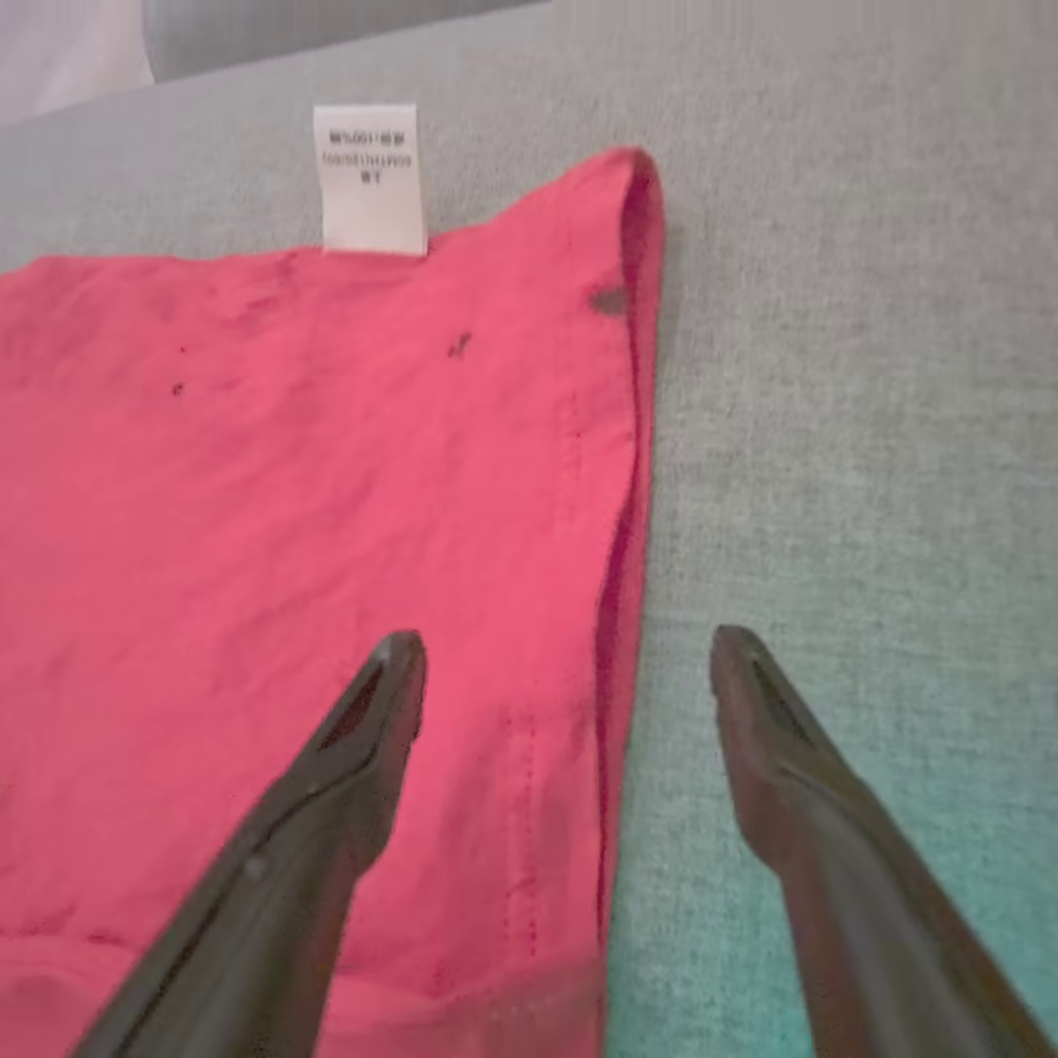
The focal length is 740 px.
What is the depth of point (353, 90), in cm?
24.5
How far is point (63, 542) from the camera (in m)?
0.182
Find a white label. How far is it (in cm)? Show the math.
Position in the image: (369, 178)
Endpoints: (318, 185), (421, 176)
Size in pixels = sqrt((421 - 318)^2 + (185 - 176)^2) = 103 px
Physical size: about 2.7 cm
Distance from the camera = focal length * physical size / size in pixels = 740 * 2.7 / 103 = 19.4 cm
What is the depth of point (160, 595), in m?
0.167
